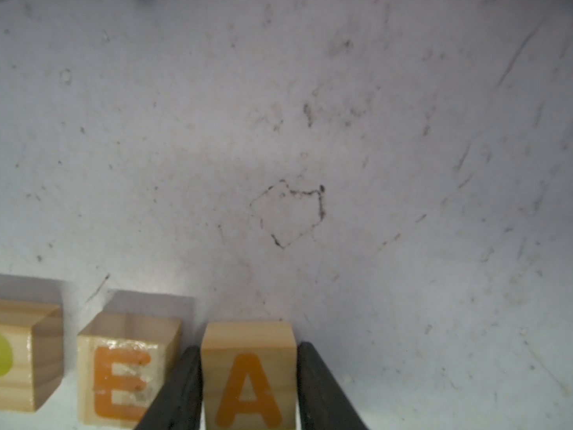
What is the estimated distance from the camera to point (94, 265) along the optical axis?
85 mm

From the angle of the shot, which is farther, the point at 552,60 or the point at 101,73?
the point at 552,60

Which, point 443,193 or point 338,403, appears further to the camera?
point 443,193

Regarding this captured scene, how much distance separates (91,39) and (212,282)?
84mm

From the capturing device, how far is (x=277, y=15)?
0.082 m

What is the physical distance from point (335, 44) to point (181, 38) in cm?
4.9

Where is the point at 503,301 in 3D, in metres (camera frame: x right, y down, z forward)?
(0.077, 0.029, 0.108)

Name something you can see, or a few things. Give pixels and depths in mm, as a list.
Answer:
- block [248, 376]: 83 mm
- table [323, 121]: 89 mm

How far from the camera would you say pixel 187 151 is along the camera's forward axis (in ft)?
0.275

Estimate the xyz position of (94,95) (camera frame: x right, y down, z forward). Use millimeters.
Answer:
(-63, -36, 77)

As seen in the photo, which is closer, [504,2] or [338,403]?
[338,403]

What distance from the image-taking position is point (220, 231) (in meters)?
0.090

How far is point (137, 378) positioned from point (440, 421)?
0.373ft

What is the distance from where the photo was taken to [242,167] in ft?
0.286

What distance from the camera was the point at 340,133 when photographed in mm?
90

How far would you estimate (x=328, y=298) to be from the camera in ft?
0.325

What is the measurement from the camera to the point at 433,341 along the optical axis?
107 millimetres

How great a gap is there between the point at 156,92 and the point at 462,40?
9.8 centimetres
